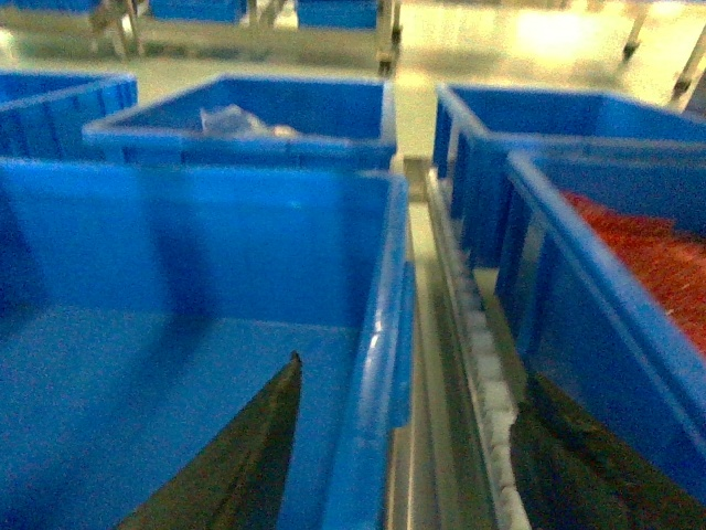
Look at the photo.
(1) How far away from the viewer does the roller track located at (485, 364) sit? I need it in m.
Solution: 0.444
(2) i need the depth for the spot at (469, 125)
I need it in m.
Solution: 0.544
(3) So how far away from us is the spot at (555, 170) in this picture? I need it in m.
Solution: 0.475
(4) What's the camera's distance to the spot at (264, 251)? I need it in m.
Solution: 0.414
